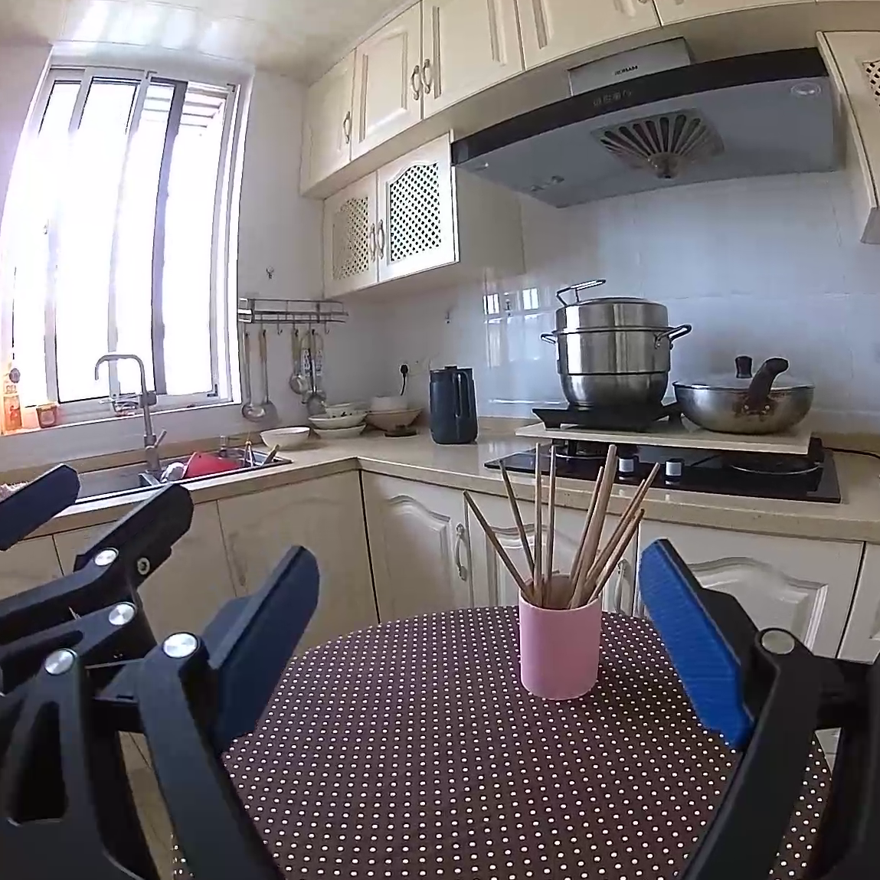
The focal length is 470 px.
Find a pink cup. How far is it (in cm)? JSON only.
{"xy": [559, 643], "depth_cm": 35.5}
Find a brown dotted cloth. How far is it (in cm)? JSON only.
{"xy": [423, 799], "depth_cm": 25.3}
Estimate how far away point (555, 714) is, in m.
0.344
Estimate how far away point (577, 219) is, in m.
1.263
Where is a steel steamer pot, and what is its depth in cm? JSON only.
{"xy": [614, 342], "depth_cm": 89.8}
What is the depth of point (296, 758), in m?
0.285
